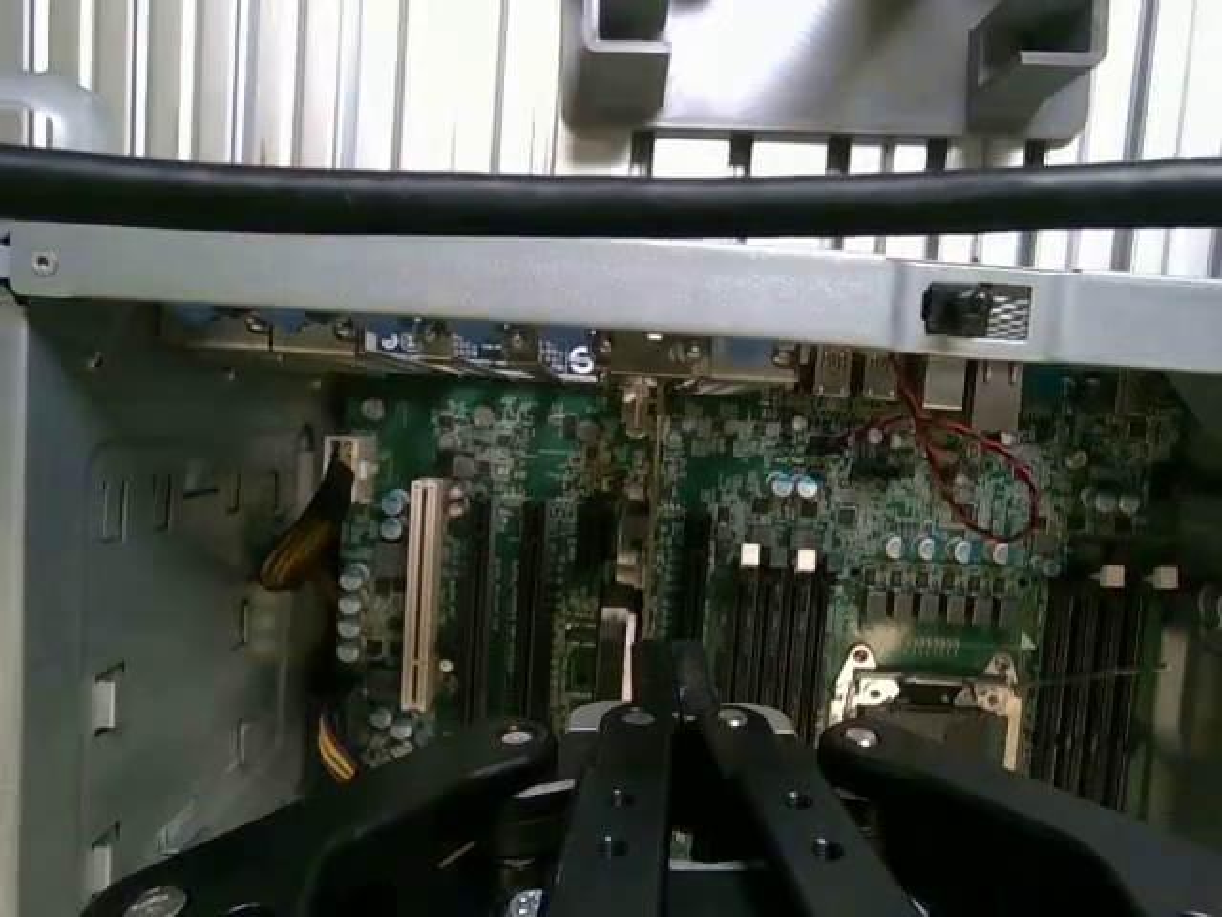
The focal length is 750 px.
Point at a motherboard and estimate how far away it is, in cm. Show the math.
Pixel: (537, 526)
Edges: (342, 545), (1160, 591)
Apparent size = sqrt((1160 - 342)**2 + (591 - 545)**2) = 819 px
True size ~ 31.0 cm
Depth = focal length * true size / apparent size = 750 * 31.0 / 819 = 28.4 cm
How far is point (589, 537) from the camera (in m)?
0.286
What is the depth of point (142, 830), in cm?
18.5
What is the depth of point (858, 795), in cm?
10.4
